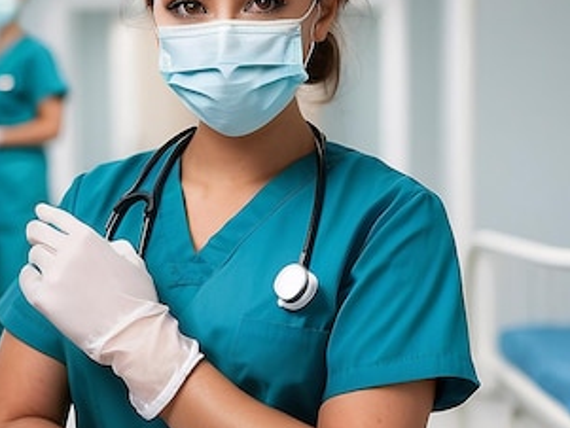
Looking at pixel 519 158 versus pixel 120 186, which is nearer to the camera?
pixel 120 186

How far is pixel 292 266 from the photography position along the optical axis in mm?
876

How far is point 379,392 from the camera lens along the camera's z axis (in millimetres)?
865

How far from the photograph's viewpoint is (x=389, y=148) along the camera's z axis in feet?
16.7

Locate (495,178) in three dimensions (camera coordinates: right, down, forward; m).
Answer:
(0.72, -0.12, 3.96)

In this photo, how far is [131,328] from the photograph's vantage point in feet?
2.78

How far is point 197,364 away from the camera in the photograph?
33.2 inches

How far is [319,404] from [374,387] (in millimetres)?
81

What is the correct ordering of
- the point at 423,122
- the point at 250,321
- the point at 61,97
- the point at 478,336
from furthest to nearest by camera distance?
the point at 423,122
the point at 61,97
the point at 478,336
the point at 250,321

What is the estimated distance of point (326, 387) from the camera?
2.93 feet

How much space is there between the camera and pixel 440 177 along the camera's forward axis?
4922mm

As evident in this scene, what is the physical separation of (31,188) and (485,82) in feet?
5.63

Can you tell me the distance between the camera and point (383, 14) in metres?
5.32

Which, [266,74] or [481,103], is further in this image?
[481,103]

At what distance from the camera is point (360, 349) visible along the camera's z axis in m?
0.87

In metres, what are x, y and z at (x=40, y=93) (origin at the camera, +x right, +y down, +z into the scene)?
(-0.71, -0.35, 3.19)

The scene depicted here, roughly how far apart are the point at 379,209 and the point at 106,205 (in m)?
0.26

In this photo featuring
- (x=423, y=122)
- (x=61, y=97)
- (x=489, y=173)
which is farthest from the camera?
(x=423, y=122)

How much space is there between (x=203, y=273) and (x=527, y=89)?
9.86 ft

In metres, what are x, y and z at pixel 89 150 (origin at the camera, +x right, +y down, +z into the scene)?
(-1.13, -0.37, 6.40)

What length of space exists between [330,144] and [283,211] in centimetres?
11

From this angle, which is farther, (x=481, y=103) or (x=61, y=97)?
(x=481, y=103)

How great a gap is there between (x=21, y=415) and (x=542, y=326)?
1.85 meters
